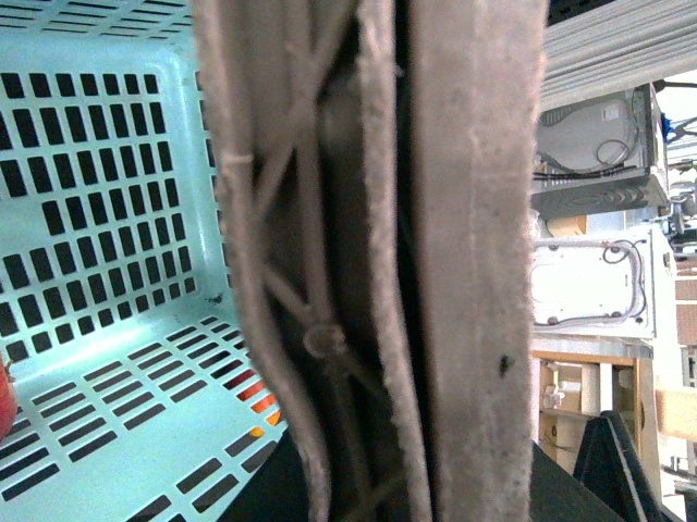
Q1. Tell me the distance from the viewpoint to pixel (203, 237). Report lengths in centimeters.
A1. Approximately 34.7 cm.

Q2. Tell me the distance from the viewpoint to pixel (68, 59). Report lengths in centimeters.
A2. Approximately 25.2 cm.

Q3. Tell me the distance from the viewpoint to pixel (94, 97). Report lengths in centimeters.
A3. Approximately 26.7 cm.

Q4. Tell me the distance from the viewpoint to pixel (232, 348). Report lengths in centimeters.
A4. Approximately 31.0 cm.

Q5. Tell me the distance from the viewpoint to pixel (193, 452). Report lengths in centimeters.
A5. Approximately 23.2 cm.

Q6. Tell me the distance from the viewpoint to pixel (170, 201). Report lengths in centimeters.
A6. Approximately 32.0 cm.

